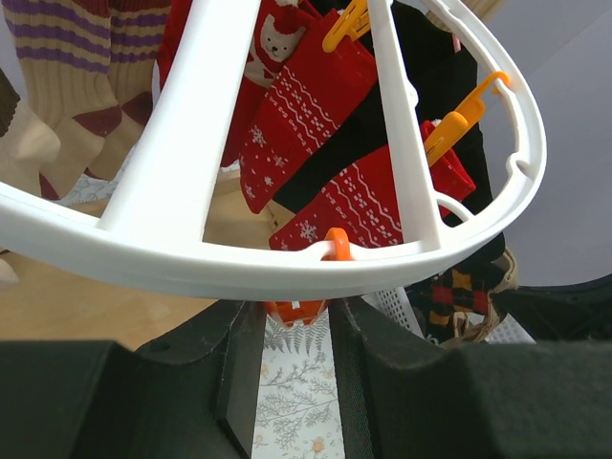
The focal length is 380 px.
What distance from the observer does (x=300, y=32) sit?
13.10 inches

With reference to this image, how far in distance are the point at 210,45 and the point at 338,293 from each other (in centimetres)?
9.2

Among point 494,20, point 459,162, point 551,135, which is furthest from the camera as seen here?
point 551,135

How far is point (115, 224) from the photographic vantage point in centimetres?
8.6

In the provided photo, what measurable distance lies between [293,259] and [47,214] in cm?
5.3

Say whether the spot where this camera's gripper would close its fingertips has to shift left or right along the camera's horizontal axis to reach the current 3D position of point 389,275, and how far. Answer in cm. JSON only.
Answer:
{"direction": "right", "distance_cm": 2.7}

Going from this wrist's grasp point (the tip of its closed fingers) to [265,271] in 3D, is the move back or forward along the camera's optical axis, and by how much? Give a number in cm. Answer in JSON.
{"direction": "back", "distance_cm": 6.0}

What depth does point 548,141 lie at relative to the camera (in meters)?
0.748

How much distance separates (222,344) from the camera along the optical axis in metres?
0.076

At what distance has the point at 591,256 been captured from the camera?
0.678 m

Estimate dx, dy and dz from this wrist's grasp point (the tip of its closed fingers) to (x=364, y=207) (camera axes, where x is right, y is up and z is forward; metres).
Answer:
(0.056, 0.040, 0.163)

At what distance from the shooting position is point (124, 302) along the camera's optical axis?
1.665 feet

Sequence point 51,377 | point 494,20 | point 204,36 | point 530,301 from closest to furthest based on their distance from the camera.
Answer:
point 51,377 < point 204,36 < point 530,301 < point 494,20

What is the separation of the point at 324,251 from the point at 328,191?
9.21 inches

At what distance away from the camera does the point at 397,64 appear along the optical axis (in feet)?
0.571

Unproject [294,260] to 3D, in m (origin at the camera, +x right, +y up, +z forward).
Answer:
(-0.001, -0.007, 0.092)

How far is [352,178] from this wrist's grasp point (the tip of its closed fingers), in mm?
181

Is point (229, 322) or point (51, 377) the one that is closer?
point (51, 377)

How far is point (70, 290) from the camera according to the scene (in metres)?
0.486

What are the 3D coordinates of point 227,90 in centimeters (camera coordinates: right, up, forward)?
(-2.3, 4.6, 12.0)

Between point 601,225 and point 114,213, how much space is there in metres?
0.825

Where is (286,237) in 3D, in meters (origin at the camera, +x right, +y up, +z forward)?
(-0.013, -0.005, 0.398)

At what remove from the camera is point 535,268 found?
76.2 cm

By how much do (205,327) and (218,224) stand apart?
553mm

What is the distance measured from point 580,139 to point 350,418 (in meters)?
0.841

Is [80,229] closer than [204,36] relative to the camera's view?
Yes

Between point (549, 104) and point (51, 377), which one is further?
point (549, 104)
